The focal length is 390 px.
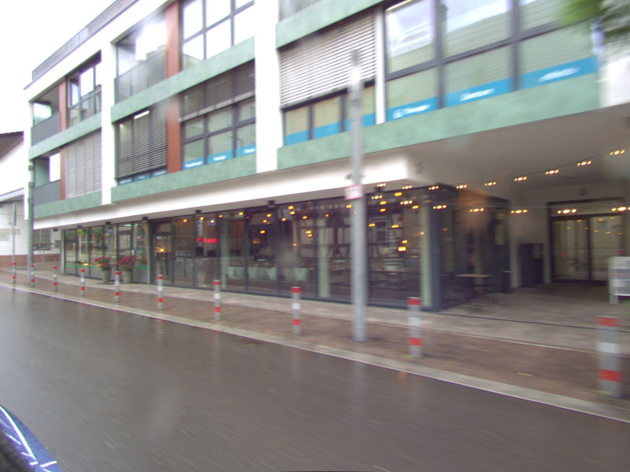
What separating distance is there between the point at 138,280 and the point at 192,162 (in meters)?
6.87

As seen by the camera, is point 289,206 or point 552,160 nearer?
point 552,160

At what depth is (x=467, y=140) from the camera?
6952mm

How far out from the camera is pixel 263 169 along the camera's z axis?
9262 mm

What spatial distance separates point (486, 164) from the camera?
29.5ft

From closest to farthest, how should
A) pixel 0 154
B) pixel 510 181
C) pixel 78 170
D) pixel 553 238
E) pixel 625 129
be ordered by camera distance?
pixel 625 129 → pixel 510 181 → pixel 553 238 → pixel 78 170 → pixel 0 154

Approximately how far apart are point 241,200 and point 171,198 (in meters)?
3.06

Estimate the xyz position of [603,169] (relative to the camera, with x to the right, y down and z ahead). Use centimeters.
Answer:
(745, -167, 988)

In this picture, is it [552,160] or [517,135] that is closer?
[517,135]

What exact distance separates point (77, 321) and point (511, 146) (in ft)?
40.5

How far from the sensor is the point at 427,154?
7.89 m

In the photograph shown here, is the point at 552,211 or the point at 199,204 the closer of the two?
the point at 199,204

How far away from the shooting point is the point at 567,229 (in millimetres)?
15485

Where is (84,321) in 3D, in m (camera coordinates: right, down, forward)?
(-6.87, 2.48, 11.95)

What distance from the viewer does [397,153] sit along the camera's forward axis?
24.2ft

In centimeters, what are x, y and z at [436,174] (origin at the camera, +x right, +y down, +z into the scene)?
(255, -125, 816)

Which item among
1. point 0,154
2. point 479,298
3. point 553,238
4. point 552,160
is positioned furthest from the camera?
point 0,154

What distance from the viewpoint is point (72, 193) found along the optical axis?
16746 mm

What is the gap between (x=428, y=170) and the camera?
26.0ft

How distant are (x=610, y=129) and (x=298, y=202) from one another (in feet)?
23.1

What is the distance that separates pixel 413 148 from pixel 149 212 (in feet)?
30.3

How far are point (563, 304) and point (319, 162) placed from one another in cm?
628

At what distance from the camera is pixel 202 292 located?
492 inches
